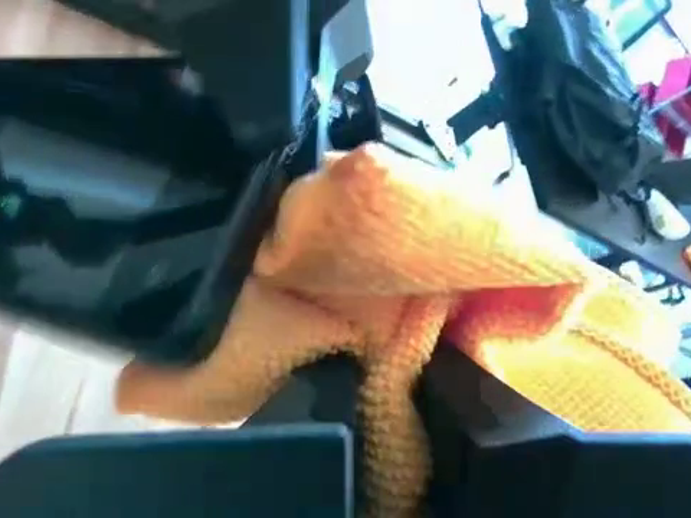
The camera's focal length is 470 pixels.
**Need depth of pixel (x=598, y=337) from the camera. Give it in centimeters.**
9.9

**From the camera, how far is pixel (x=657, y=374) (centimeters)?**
9.9

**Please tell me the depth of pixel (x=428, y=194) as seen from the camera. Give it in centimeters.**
8.0

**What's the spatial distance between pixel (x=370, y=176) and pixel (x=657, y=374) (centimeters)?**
7.6

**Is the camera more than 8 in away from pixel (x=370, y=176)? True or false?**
False

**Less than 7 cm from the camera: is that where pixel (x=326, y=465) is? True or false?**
True

